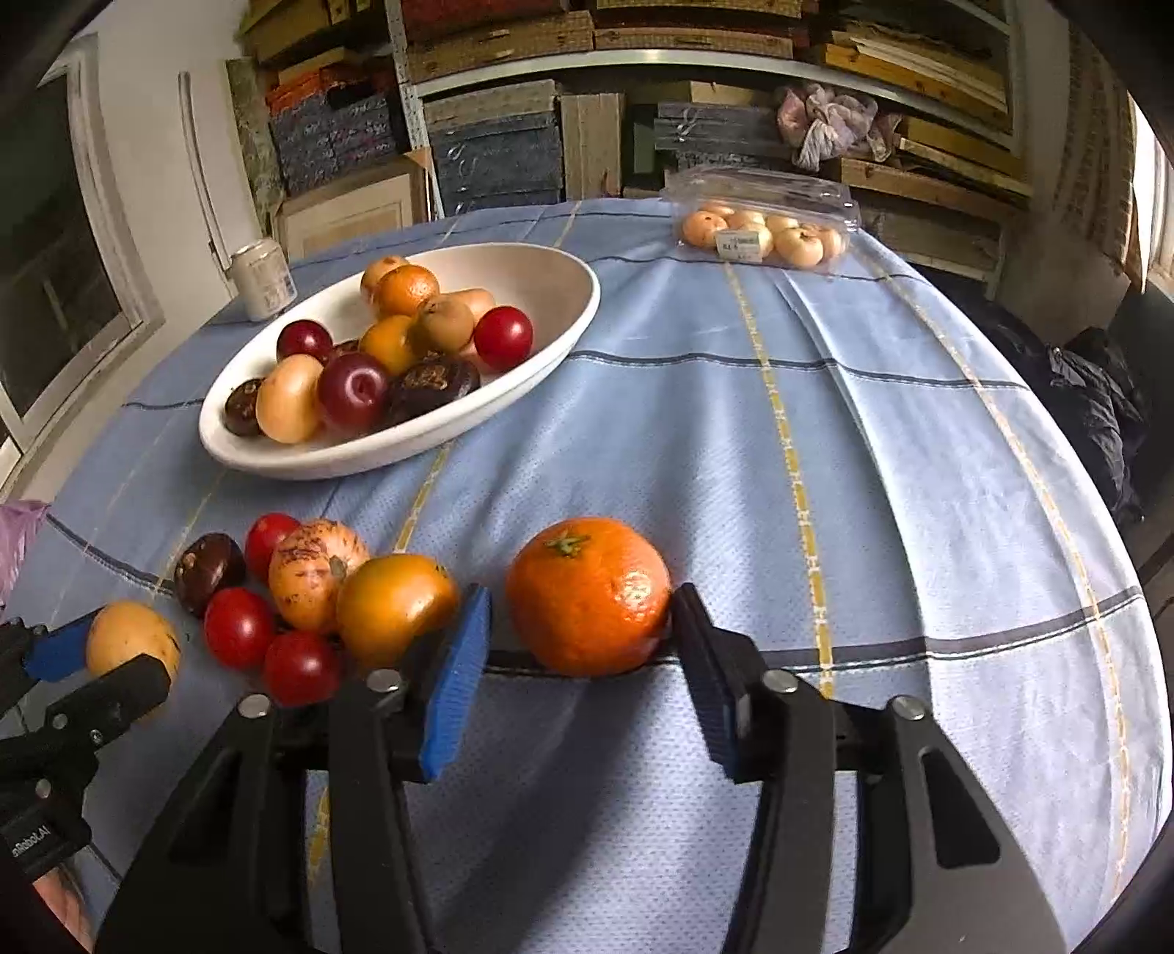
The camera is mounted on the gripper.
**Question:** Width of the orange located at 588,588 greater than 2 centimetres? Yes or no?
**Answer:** yes

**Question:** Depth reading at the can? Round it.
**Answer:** 35 centimetres

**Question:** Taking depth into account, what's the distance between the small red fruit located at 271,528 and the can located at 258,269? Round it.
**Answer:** 39 centimetres

